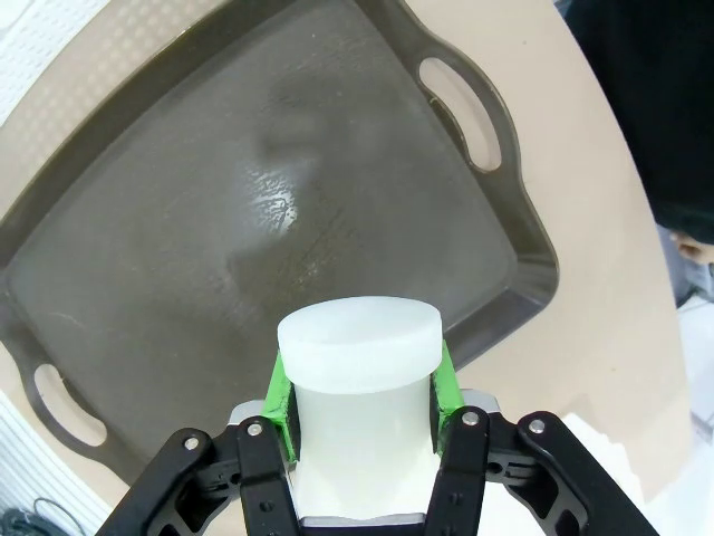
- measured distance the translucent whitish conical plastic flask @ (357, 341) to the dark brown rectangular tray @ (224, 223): 173 mm
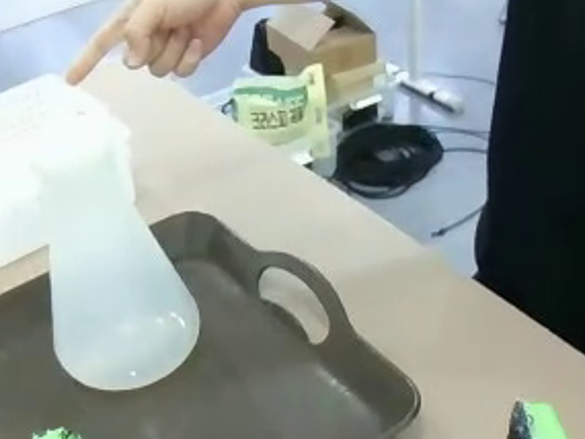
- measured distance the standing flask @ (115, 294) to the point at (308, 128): 1737 mm
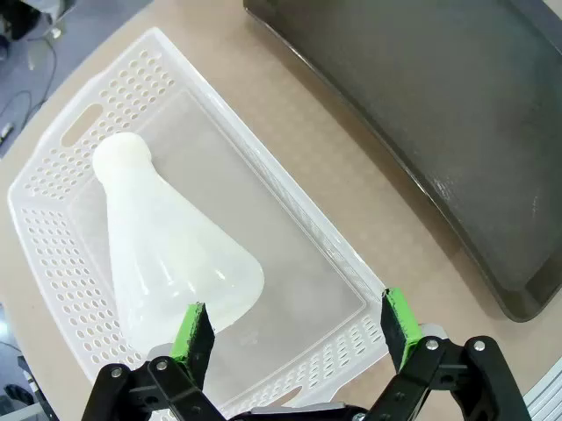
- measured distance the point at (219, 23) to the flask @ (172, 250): 242 mm
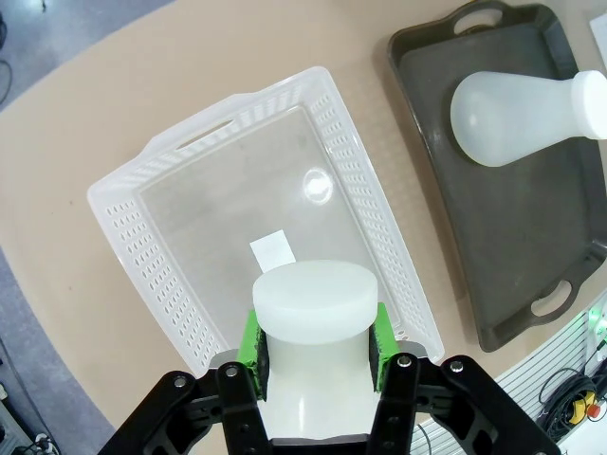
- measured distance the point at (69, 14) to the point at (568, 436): 2250 mm
